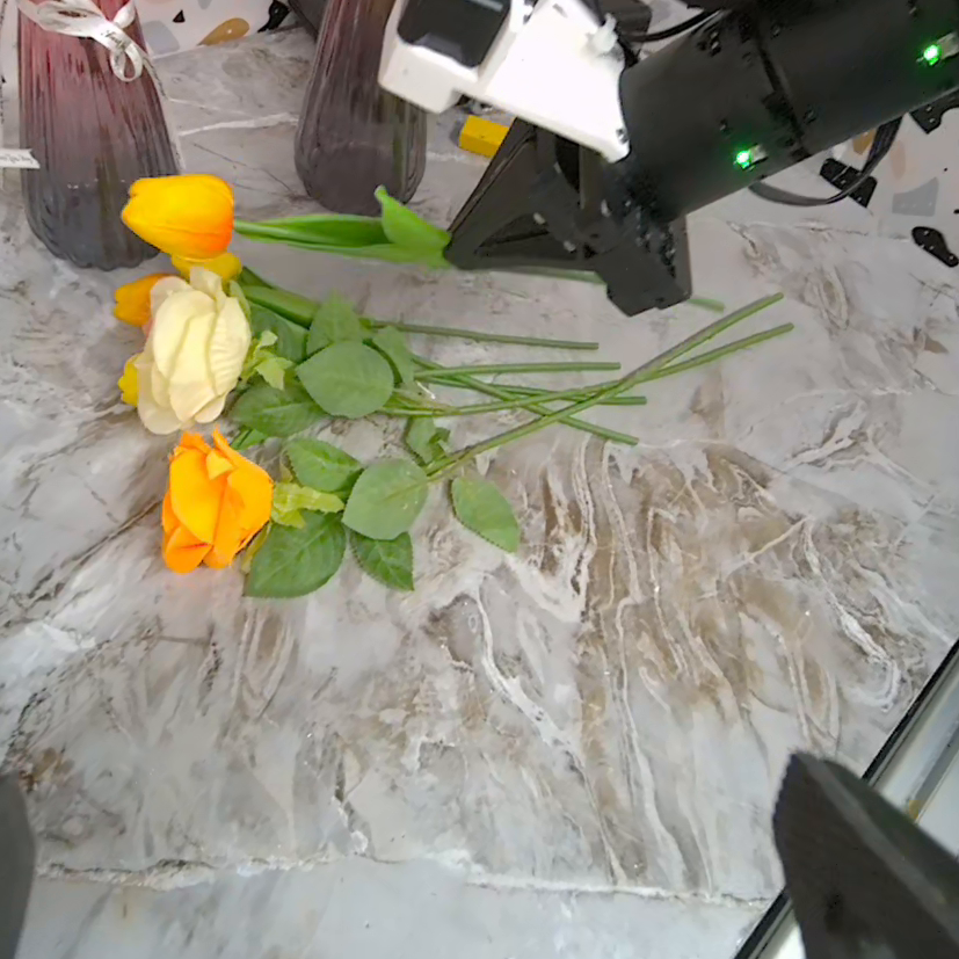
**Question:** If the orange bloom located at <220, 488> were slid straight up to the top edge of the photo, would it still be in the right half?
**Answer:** no

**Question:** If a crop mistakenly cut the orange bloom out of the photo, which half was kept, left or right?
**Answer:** right

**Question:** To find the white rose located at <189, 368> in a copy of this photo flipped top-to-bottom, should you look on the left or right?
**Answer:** left

